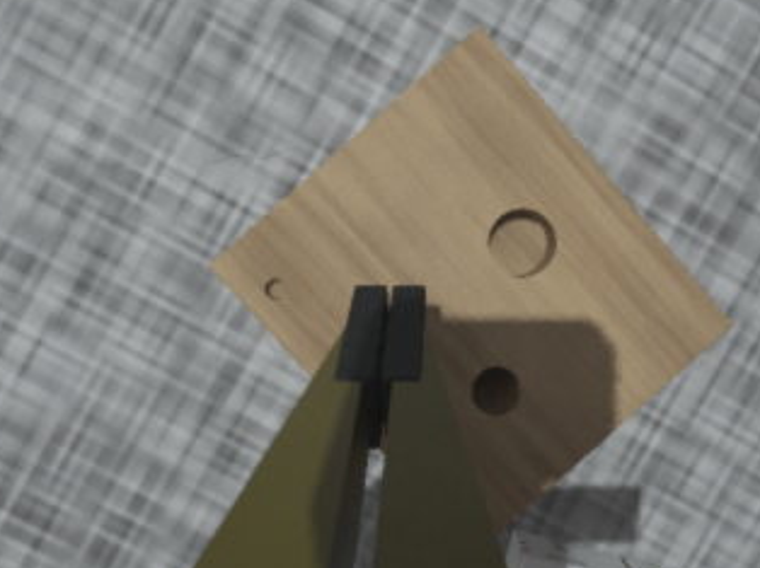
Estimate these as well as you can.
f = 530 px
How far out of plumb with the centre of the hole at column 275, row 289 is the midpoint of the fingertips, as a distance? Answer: about 2.9 centimetres
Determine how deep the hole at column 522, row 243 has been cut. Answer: about 0.9 centimetres
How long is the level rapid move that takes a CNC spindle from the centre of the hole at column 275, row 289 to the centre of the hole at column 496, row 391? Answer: about 6.1 centimetres
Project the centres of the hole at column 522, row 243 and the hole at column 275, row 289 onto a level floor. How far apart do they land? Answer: about 6.2 centimetres
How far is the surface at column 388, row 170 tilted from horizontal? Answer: about 0°
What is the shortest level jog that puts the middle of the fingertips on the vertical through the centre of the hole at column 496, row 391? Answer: about 3.4 centimetres
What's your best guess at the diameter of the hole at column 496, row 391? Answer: about 1.3 centimetres
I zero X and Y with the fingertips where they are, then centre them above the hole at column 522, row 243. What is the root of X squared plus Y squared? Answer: about 3.6 centimetres
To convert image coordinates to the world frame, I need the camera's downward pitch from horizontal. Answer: about 85°
